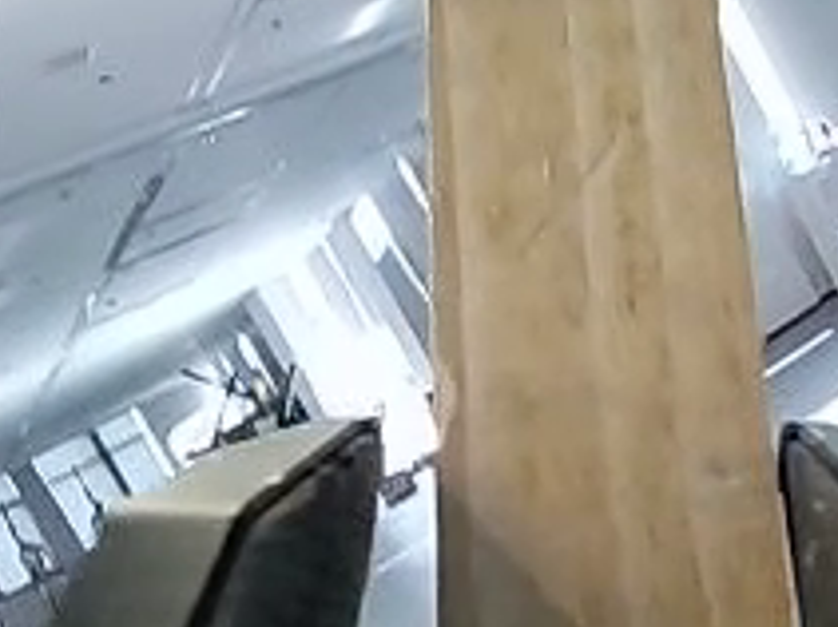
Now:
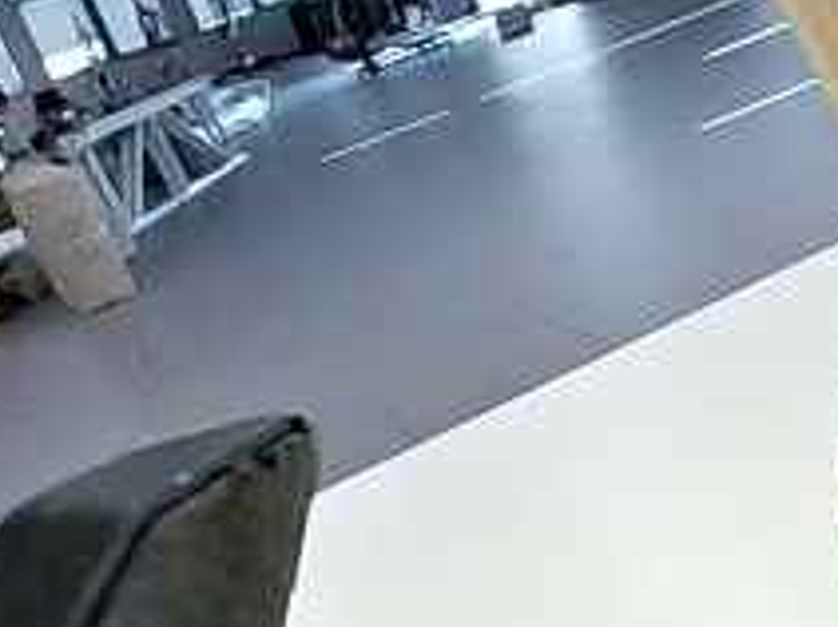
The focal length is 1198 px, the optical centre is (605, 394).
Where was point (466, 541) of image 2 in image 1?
out of view
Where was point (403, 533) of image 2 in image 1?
out of view
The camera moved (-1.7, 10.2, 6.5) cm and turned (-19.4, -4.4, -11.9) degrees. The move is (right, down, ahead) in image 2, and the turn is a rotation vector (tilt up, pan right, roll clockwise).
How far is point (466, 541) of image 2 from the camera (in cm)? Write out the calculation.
Same point in image 1: out of view, so can't triangulate
Depth ≈ 40.1 cm
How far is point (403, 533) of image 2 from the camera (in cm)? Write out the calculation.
Same point in image 1: out of view, so can't triangulate
Depth ≈ 42.3 cm
